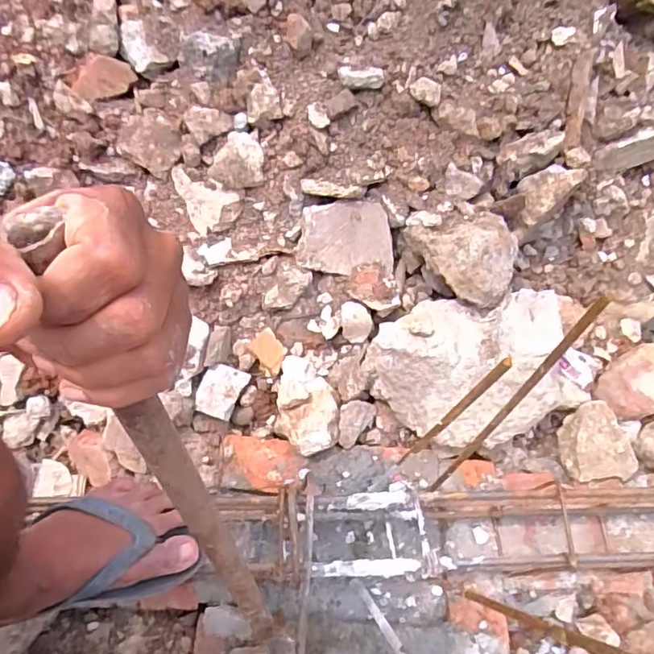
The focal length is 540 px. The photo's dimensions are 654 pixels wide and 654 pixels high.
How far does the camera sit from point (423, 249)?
0.758m

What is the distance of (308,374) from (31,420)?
0.392 meters

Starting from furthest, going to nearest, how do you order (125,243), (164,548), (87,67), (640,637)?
(87,67) > (640,637) > (164,548) > (125,243)

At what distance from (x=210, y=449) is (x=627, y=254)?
2.289 ft

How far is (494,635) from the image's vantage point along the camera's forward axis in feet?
2.292

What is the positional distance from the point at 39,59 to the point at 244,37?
288 mm

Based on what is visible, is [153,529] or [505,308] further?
[505,308]

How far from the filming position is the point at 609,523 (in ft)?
2.481

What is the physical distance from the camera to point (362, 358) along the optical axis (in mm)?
779

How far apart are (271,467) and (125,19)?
679 mm

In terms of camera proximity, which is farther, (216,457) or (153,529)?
(216,457)

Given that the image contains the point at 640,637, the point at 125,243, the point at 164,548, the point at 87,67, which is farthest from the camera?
the point at 87,67

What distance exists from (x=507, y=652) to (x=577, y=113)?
2.317 feet

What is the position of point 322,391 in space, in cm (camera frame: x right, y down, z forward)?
(-0.6, 9.4, 78.7)

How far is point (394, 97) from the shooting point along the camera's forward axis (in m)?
0.723

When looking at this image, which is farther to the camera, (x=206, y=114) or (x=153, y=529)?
(x=206, y=114)

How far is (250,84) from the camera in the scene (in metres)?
0.759

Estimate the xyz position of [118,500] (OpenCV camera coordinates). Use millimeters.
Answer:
(-209, 174, 540)

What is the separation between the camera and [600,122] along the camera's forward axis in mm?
761

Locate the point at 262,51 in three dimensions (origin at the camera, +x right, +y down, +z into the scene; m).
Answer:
(-0.095, -0.408, 0.796)

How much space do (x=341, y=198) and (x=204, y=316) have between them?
0.264 metres

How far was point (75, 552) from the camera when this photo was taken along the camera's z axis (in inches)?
19.48

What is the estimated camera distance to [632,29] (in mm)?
759
